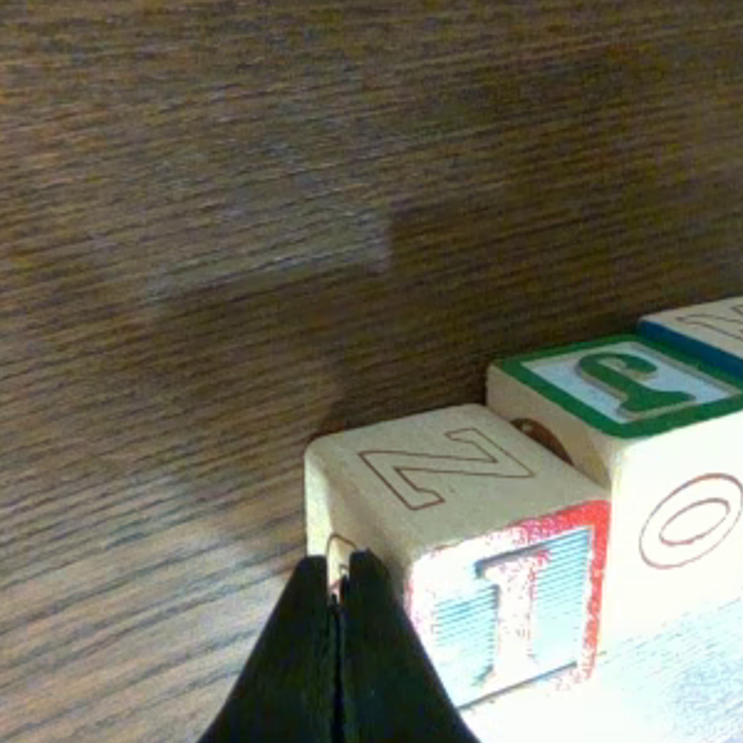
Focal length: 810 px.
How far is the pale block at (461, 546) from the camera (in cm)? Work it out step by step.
Physical size ≈ 3.8 cm
Opposite edges: (436, 411), (490, 696)
Apparent size = √((490 - 436)² + (696 - 411)²) = 290 px
Distance from the camera = focal length × physical size / apparent size = 810 × 3.8 / 290 = 10.6 cm
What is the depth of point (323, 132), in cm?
10.3
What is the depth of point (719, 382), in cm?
11.4
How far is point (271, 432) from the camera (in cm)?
11.2
